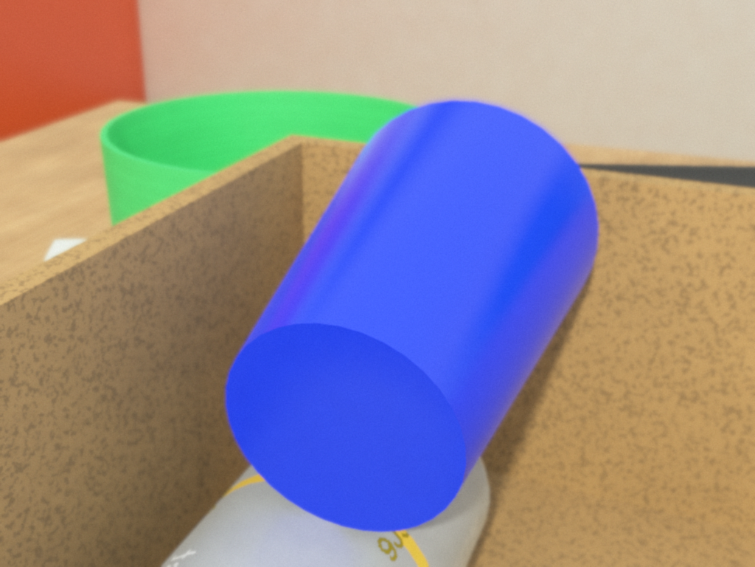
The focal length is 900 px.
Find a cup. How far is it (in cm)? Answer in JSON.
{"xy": [413, 315], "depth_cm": 18.4}
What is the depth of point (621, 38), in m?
3.36
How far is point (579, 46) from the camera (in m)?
3.45
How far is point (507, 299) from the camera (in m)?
0.20
